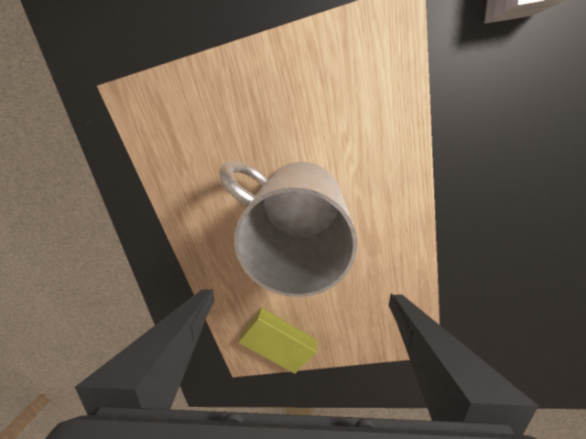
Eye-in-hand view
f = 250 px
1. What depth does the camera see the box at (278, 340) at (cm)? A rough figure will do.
Close to 33 cm.
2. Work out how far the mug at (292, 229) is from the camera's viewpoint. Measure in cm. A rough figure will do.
Close to 29 cm.
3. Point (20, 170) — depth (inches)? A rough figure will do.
47 in from the camera.
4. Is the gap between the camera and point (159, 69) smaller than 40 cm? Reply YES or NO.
YES
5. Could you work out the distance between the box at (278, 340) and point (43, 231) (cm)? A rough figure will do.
Straight line: 164 cm.
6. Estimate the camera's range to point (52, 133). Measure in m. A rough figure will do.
1.12 m, roughly.
